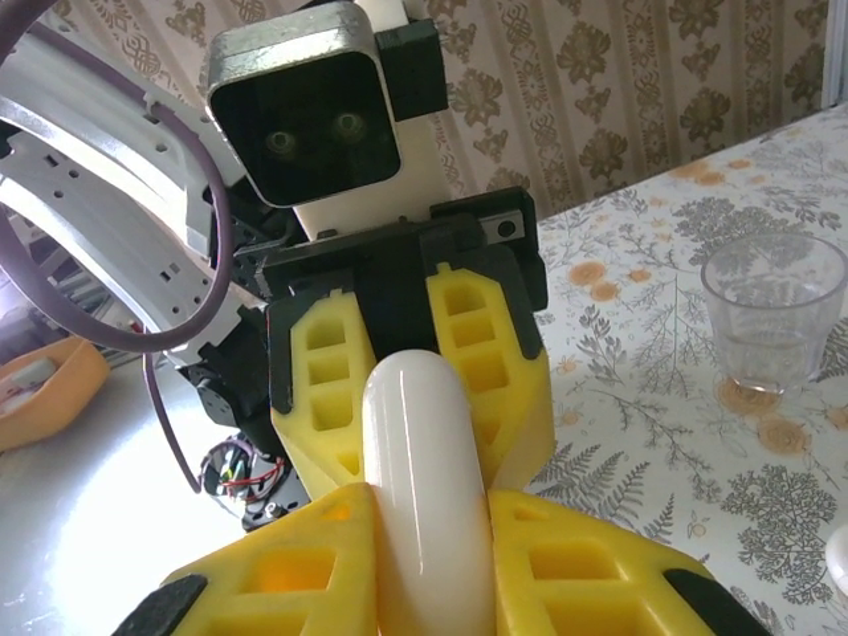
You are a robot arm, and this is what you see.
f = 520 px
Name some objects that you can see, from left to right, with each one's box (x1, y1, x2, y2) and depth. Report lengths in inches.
1. orange plastic bowl: [0, 337, 110, 452]; 28.4 in
2. clear plastic cup: [701, 235, 848, 394]; 15.0 in

